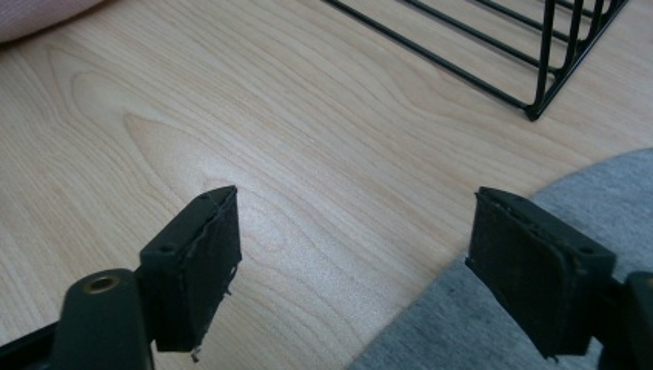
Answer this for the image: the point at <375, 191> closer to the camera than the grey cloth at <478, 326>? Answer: No
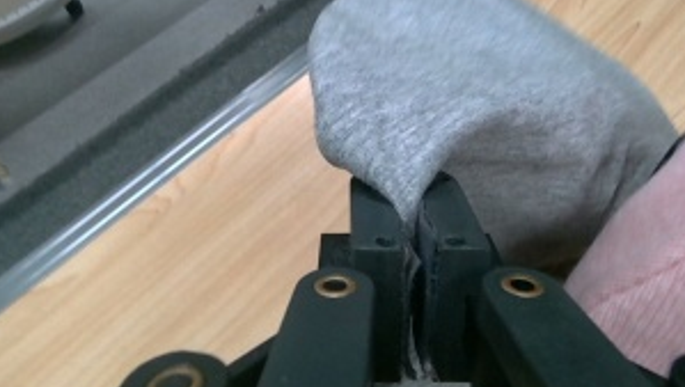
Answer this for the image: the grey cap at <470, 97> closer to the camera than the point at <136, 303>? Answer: Yes
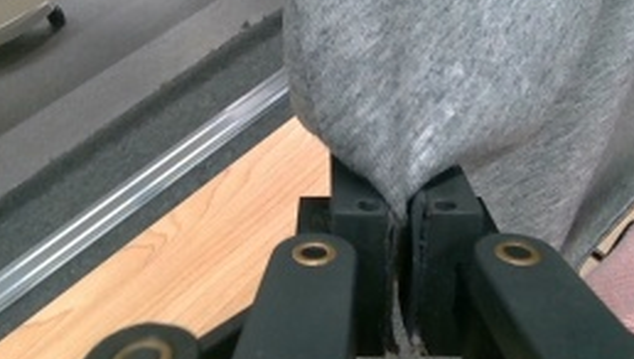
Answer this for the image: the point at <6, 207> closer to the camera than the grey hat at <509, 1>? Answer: No
